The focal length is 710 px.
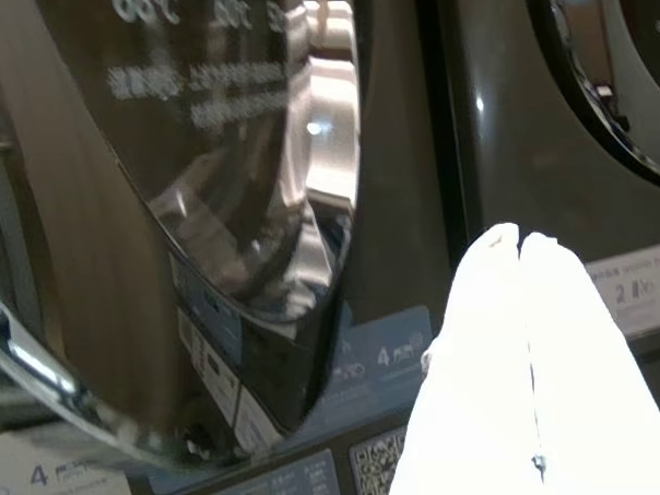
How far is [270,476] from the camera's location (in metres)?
0.656

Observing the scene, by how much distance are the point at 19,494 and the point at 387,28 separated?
0.486 m

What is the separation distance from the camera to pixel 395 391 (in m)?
0.699

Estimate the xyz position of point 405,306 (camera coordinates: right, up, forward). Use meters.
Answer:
(0.073, -0.057, 0.692)

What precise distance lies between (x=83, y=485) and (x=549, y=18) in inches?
22.54

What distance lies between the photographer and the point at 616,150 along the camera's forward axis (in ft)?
2.312

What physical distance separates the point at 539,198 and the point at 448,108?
4.94 inches

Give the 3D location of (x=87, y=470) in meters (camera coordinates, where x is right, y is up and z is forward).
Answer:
(-0.192, -0.180, 0.601)

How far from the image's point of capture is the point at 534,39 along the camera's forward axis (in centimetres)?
67.0

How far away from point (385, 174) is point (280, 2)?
0.557 ft

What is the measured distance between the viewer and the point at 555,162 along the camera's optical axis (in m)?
0.696

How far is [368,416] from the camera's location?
2.272 ft

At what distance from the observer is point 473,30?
0.670 m

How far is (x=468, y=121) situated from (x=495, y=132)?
0.029 m

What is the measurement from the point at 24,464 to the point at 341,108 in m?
0.375

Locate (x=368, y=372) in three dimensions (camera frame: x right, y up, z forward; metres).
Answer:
(0.037, -0.119, 0.685)

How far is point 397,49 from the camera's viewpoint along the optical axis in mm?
660

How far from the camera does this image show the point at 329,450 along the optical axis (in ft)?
2.227
